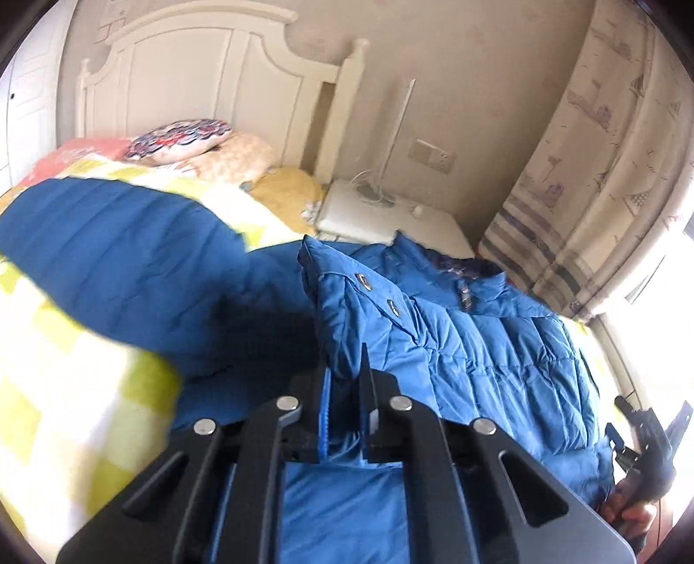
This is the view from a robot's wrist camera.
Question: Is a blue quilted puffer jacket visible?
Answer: Yes.

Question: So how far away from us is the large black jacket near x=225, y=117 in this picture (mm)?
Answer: I don't see any large black jacket in this image.

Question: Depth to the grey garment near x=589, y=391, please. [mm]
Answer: I can't spot any grey garment.

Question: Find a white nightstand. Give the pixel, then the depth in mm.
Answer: x=381, y=212, 859 mm

